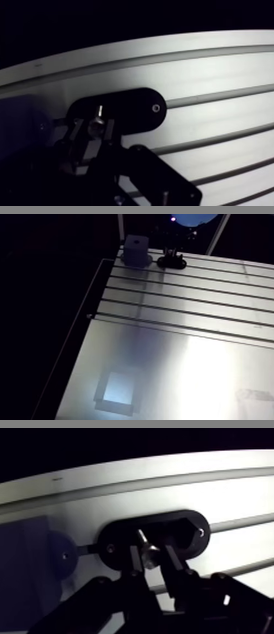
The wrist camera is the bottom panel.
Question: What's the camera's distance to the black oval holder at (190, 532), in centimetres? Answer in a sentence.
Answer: Looking through the camera, the black oval holder at (190, 532) is about 22.2 centimetres away.

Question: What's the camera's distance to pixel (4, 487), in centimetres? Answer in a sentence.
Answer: Looking through the camera, pixel (4, 487) is about 20.0 centimetres away.

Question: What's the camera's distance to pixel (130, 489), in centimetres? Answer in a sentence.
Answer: Looking through the camera, pixel (130, 489) is about 22.2 centimetres away.

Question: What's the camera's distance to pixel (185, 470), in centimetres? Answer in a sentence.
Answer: Looking through the camera, pixel (185, 470) is about 22.3 centimetres away.

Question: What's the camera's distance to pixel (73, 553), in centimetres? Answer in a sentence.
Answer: Looking through the camera, pixel (73, 553) is about 20.8 centimetres away.

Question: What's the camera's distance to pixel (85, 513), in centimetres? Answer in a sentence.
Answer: Looking through the camera, pixel (85, 513) is about 21.4 centimetres away.

